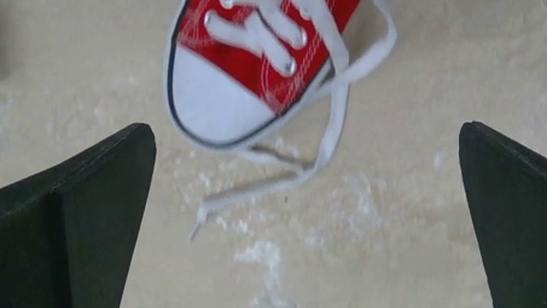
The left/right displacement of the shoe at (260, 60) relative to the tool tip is 1.0 in left.
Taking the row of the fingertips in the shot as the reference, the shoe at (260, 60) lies above it.
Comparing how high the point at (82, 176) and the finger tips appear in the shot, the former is lower.
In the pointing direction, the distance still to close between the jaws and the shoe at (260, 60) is 3.8 in.
